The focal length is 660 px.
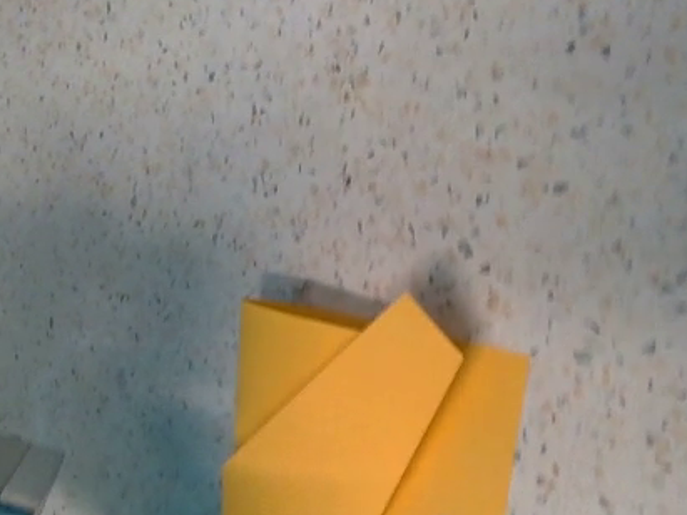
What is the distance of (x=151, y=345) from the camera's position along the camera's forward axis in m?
0.256

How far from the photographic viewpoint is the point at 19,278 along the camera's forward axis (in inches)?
13.14

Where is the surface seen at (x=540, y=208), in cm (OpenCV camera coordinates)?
(4.7, -1.2, 15.4)

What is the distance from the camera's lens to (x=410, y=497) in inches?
6.80

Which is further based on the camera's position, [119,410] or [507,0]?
[119,410]

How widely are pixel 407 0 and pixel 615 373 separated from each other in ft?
0.371

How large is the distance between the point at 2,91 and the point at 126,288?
0.157m

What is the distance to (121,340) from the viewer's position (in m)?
0.271

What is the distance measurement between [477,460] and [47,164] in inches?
9.93

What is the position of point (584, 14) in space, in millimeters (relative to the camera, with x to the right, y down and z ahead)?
(55, -55, 150)

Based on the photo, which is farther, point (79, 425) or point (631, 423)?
point (79, 425)

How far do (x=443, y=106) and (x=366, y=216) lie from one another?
0.037m

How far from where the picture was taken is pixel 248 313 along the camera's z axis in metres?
0.208

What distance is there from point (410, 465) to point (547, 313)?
57 mm

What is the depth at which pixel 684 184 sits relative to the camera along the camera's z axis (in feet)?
0.438

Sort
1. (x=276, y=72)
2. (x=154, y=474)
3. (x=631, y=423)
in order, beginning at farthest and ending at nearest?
(x=154, y=474) → (x=276, y=72) → (x=631, y=423)

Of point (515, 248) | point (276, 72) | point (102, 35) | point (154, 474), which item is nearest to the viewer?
point (515, 248)

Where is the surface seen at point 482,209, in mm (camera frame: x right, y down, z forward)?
(35, -12, 164)

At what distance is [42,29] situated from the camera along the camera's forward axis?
326mm

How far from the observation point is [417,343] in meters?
0.170

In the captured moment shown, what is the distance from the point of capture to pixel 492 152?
0.536ft

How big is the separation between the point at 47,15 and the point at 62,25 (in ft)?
0.056

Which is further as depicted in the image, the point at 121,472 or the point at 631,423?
the point at 121,472
